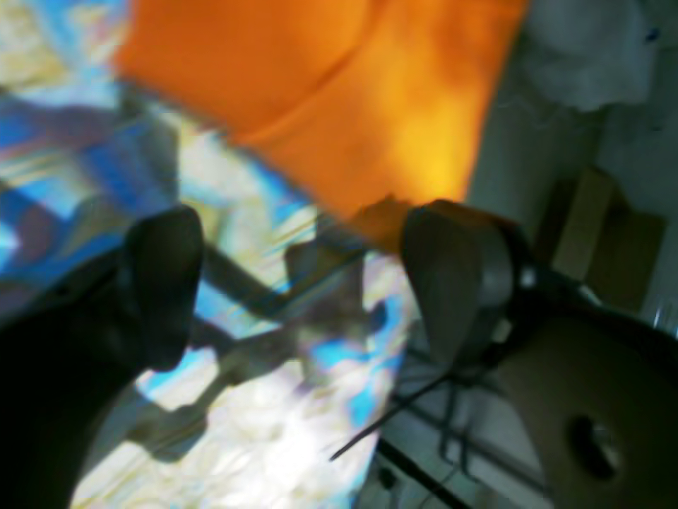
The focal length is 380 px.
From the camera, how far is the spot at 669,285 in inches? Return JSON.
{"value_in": 72.6}
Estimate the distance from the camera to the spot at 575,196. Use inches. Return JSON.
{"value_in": 70.6}
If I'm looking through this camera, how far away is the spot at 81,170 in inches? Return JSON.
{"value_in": 3.8}
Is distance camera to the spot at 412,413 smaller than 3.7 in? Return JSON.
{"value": false}
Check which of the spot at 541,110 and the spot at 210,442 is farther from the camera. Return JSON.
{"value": "spot at 541,110"}
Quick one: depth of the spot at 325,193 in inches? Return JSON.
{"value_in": 5.4}
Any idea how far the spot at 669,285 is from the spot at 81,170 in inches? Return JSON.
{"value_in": 94.0}
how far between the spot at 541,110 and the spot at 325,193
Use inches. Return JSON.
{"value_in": 70.0}
